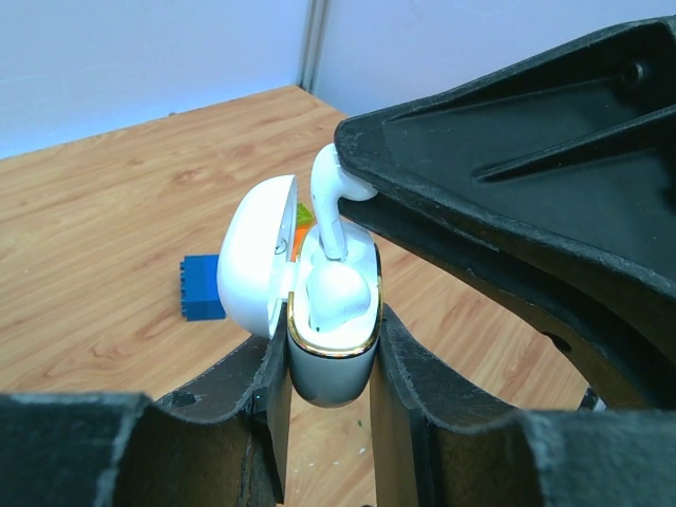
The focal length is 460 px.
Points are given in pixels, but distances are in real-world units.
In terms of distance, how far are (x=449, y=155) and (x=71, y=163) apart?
2.073ft

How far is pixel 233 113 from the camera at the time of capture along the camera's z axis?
30.92 inches

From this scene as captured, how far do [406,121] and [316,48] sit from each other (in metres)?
0.879

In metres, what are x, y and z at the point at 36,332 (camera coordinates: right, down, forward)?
(-0.278, 0.073, 0.417)

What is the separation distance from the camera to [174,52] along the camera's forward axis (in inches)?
27.61

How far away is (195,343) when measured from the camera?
442 millimetres

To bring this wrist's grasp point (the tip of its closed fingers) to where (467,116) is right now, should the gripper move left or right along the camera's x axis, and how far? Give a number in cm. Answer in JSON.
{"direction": "right", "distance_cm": 3.3}

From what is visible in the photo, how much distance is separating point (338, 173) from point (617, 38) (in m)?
0.071

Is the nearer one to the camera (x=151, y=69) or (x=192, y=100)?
(x=151, y=69)

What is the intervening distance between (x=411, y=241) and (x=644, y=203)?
2.17 inches

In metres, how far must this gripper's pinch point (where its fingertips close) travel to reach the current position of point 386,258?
0.445

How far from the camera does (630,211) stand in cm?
10.2

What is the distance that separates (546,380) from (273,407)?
19.36 inches

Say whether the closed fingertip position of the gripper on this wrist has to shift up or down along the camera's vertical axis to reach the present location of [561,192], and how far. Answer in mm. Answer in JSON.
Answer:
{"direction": "up", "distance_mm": 33}

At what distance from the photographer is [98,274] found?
0.480 metres

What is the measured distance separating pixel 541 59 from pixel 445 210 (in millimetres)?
43

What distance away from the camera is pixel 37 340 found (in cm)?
41.1

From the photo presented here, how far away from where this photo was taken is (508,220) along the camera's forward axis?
100 millimetres

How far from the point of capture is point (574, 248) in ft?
0.307

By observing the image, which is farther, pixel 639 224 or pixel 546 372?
pixel 546 372

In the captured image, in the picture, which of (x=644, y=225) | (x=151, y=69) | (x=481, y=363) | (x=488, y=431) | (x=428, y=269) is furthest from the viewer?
(x=151, y=69)

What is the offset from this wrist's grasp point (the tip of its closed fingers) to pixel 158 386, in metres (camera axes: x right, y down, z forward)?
(-0.158, 0.099, 0.254)

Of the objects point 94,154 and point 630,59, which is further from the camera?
point 94,154

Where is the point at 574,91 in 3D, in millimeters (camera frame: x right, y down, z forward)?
(58, -40, 112)

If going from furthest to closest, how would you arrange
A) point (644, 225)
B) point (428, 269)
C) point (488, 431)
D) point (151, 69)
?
point (151, 69)
point (428, 269)
point (644, 225)
point (488, 431)

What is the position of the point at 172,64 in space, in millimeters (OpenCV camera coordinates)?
(-258, -294, 711)

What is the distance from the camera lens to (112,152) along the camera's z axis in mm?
637
